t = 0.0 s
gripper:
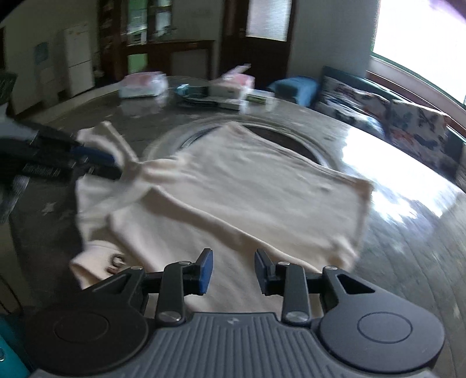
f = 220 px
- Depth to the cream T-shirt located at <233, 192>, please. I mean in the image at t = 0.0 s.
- The cream T-shirt located at <233, 192> is at a depth of 10.6 inches.
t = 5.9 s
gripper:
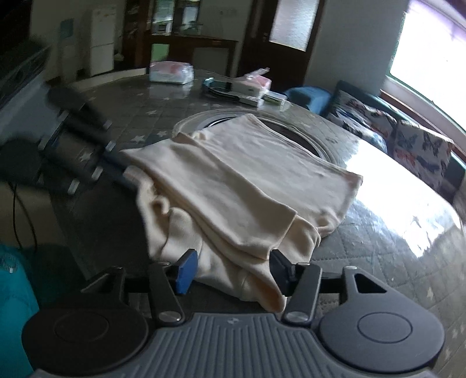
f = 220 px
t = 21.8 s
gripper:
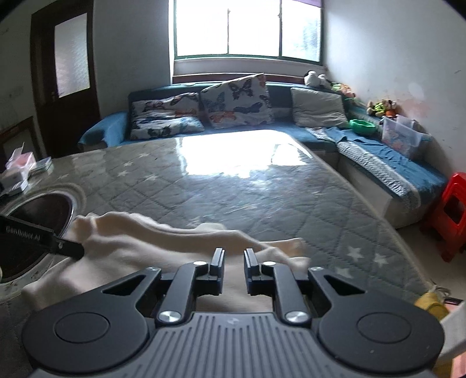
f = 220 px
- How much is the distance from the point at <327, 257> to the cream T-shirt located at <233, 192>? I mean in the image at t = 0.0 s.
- The estimated distance from the cream T-shirt located at <233, 192> to the point at <327, 257> is 5.4 inches.
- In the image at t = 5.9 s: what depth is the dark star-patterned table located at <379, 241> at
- The dark star-patterned table located at <379, 241> sits 10.4 inches from the camera.
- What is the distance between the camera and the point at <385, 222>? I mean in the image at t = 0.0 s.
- The camera is separated from the point at <385, 222> by 9.9 inches.
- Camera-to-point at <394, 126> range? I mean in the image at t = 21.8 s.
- The distance between the lens and the point at <394, 126> is 54.2 inches.
